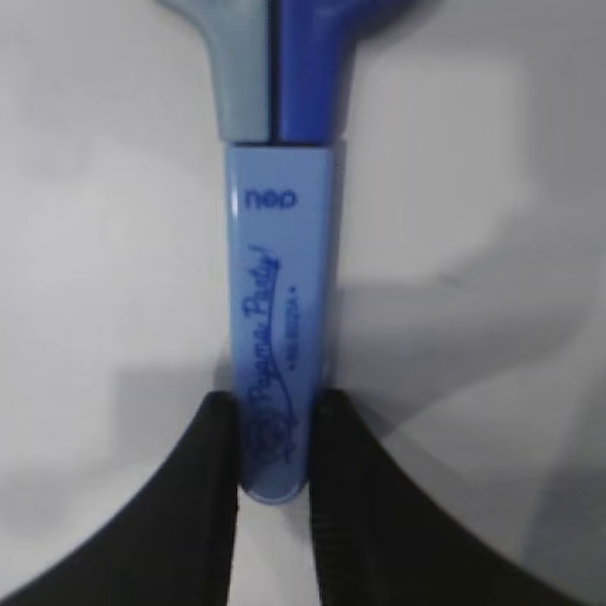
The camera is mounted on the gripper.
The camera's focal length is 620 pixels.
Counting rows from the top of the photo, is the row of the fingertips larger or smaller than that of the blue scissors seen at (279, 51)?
The row number is larger for the fingertips.
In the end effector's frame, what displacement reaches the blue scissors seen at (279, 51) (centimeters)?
Should be 0.2 cm to the right, 6.6 cm up and 0.4 cm forward.
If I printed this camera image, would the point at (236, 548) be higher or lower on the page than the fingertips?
The point at (236, 548) is lower in the camera image.
